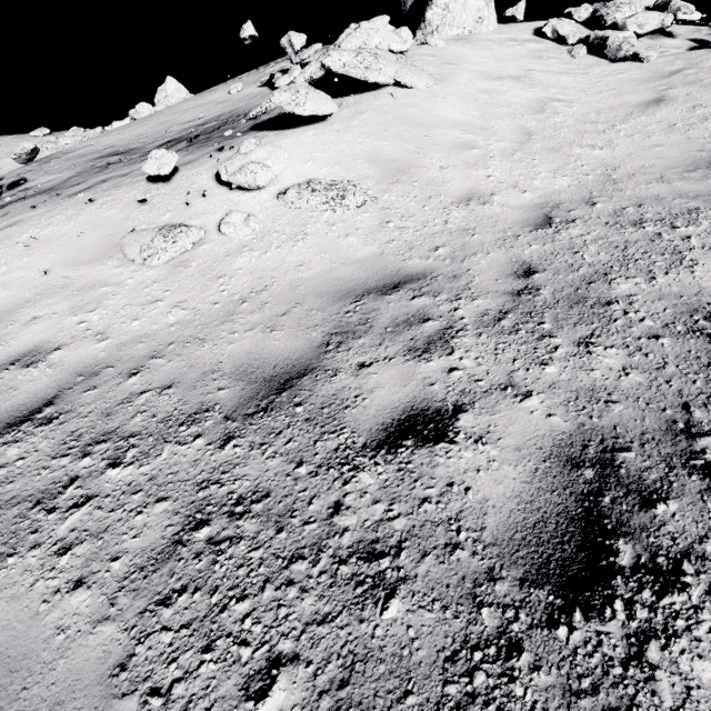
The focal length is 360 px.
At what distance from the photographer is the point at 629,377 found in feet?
7.93

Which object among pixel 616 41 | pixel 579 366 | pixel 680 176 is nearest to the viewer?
pixel 579 366

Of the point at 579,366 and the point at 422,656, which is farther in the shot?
the point at 579,366

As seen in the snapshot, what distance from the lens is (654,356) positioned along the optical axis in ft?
8.30

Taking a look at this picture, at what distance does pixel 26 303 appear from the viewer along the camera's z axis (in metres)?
4.46

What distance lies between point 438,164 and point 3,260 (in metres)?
6.78

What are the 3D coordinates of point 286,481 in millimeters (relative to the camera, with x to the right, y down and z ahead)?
(-420, 762, 2148)

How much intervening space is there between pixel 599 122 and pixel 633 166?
1981mm

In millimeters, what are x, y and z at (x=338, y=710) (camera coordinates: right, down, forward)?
(-66, 1350, 1353)

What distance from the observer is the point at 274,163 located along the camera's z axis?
206 inches

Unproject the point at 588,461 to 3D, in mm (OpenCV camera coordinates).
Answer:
(1300, 593, 1985)

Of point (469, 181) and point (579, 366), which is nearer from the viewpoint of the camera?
point (579, 366)

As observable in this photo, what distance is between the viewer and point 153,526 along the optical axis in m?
2.04

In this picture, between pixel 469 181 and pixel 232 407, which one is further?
pixel 469 181

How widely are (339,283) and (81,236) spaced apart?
441 cm

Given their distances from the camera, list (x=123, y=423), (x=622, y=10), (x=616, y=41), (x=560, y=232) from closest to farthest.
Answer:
(x=123, y=423), (x=560, y=232), (x=616, y=41), (x=622, y=10)

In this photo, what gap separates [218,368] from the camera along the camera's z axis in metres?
3.11

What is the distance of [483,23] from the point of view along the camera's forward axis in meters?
10.6

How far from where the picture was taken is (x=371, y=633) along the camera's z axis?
1.52 m

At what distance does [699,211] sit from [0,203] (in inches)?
508

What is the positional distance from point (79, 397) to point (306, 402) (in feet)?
6.90

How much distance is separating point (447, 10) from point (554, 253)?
10.9 metres

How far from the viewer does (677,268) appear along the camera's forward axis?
3336 millimetres
